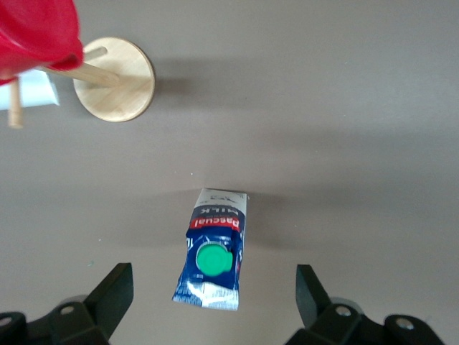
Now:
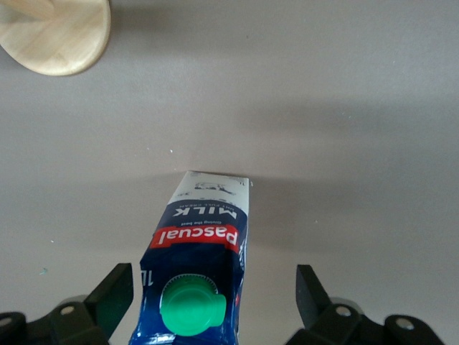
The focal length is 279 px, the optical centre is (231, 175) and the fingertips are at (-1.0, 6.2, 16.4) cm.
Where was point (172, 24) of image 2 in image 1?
[195, 89]
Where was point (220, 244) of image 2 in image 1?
[229, 227]
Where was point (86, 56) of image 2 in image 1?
[137, 109]
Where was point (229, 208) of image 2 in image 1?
[234, 209]
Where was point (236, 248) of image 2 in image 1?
[238, 229]
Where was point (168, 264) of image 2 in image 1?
[200, 236]
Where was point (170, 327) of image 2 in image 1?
[202, 269]
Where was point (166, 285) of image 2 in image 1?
[200, 247]
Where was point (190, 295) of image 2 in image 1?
[213, 252]
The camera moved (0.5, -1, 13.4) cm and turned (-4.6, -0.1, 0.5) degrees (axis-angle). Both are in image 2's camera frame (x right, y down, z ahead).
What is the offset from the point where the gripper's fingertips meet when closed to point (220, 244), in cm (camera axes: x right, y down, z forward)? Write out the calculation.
In image 1: (229, 227)
Lens distortion: small
Corrected for the turn = (229, 227) rotated by (4.6, 0.1, -0.5) degrees = (230, 204)
Disparity in y = 204 - 244 = -40 px
Pixels from centre = 204 - 175 = 29 px
Depth = (focal length × move down - pixels from centre × move ahead) / disparity = (279 × (-1) - 29 × 13.4) / (-40) = (-279 - 388.6) / (-40) = -667.6 / (-40) = 16.7 cm
Right of the camera = (x - centre x) × depth / focal length = (220 - 231) × 16.7 / 279 = -0.7 cm
Down from the camera = (y - centre y) × depth / focal length = (244 - 175) × 16.7 / 279 = 4.1 cm
From the fingertips = (right, down, depth) - fingertips = (-0.7, 4.1, 16.7) - (-1.0, 6.2, 16.4) = (0.3, -2.1, 0.3) cm
Between the fingers? no
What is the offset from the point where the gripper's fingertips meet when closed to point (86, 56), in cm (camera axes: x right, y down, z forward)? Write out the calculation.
In image 1: (137, 109)
Lens distortion: small
Corrected for the turn = (137, 109) rotated by (4.6, 0.1, -0.5) degrees = (135, 86)
Disparity in x = 135 - 86 = 49 px
Pixels from centre = 135 - 231 = -96 px
Depth = (focal length × move right - pixels from centre × move ahead) / disparity = (279 × 0.5 - (-96) × 13.4) / 49 = (139.5 - (-1286.4)) / 49 = 1425.9 / 49 = 29.1 cm
Right of the camera ≈ -15.3 cm
Down from the camera ≈ -12.6 cm
From the fingertips = (right, down, depth) - fingertips = (-15.3, -12.6, 29.1) - (-1.0, 6.2, 16.4) = (-14.3, -18.8, 12.7) cm
Between the fingers? no
